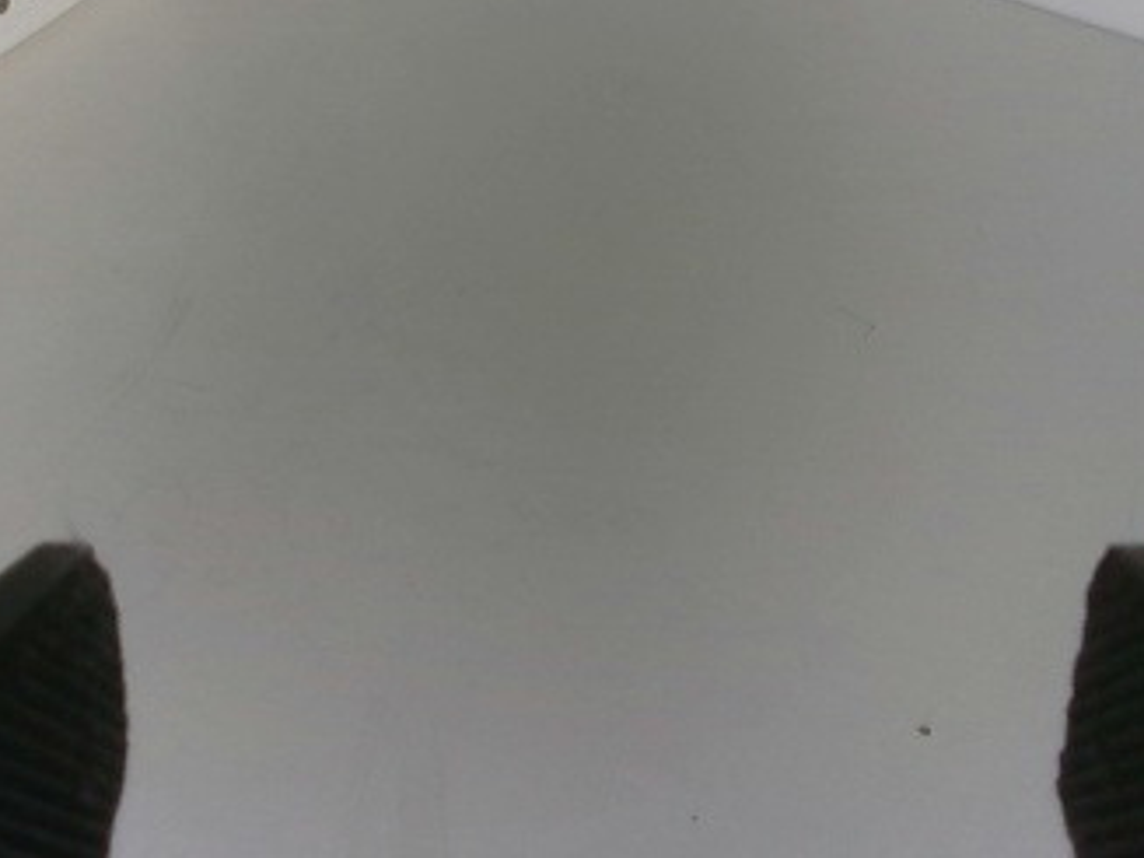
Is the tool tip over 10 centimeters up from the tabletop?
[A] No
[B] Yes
B
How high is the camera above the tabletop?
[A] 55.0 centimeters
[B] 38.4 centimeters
B
